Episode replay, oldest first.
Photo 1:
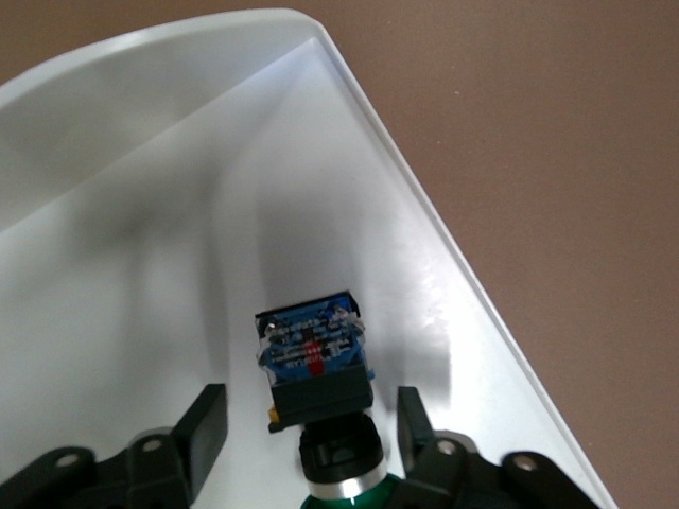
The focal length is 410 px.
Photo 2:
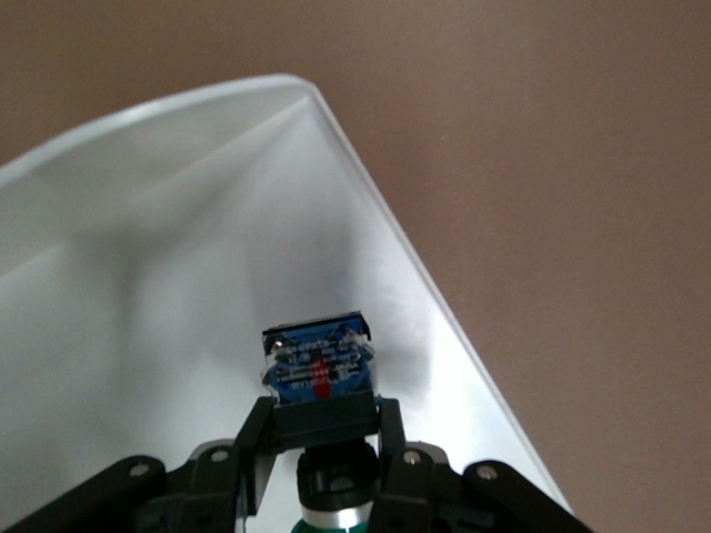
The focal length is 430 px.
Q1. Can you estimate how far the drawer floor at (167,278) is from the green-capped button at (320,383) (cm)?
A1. 12.3 cm

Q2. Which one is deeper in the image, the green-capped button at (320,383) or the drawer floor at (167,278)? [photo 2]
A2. the drawer floor

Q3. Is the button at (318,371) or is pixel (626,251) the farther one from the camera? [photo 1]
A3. pixel (626,251)

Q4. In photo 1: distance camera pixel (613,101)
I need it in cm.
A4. 23.7 cm

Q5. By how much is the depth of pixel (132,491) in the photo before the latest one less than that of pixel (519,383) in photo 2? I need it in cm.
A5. 16.5 cm

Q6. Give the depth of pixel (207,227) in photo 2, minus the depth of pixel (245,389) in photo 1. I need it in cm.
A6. 6.3 cm

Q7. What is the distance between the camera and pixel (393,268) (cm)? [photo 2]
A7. 23.5 cm

